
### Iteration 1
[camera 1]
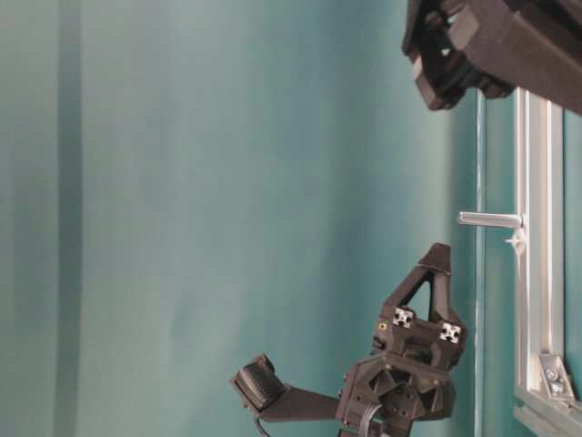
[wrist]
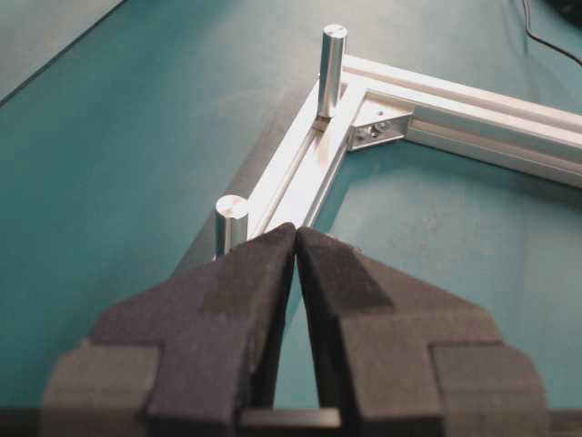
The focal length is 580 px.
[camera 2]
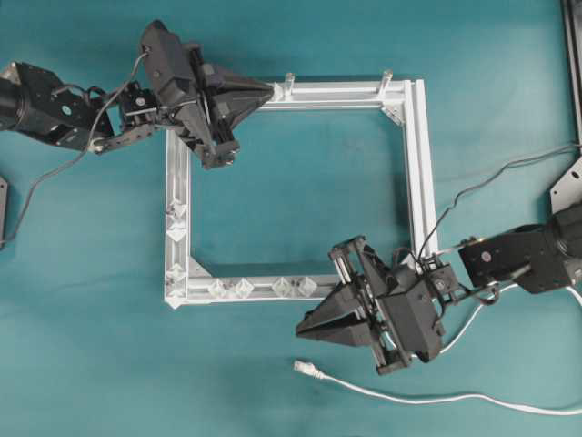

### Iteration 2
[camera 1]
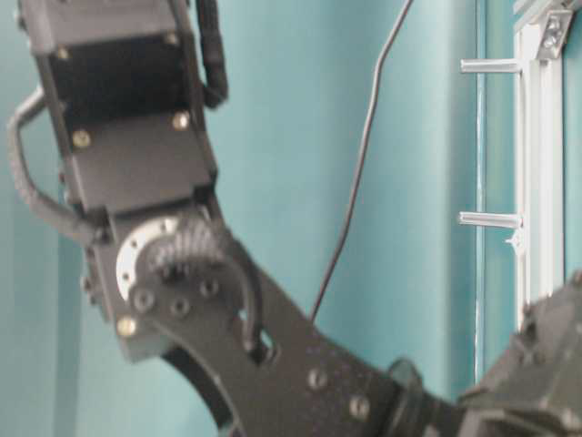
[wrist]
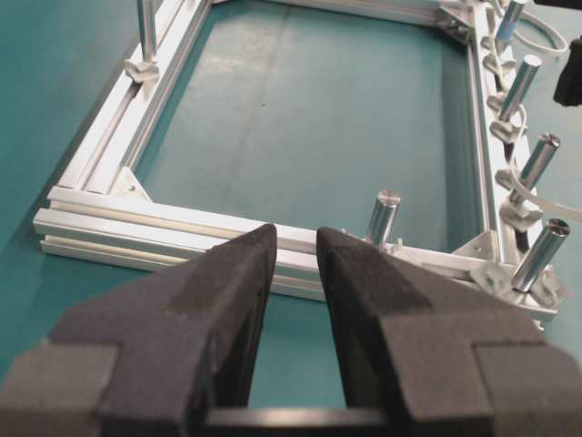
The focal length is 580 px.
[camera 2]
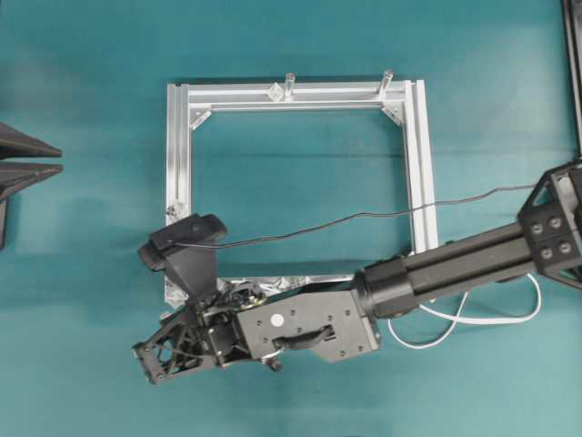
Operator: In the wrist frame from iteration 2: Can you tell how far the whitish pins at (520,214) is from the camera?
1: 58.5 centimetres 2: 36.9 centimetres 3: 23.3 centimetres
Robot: 2
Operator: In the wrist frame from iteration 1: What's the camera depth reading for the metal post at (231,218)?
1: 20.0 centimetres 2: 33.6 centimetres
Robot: 1
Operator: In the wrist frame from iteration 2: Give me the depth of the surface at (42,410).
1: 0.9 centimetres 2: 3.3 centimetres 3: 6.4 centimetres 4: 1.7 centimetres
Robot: 3
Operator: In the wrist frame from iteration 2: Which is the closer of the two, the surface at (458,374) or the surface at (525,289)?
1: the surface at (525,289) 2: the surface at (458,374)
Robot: 2
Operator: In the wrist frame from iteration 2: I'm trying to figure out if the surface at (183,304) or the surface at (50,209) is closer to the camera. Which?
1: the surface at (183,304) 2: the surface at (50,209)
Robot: 1
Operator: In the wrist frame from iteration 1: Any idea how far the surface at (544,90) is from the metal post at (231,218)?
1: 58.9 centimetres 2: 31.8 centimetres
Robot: 2
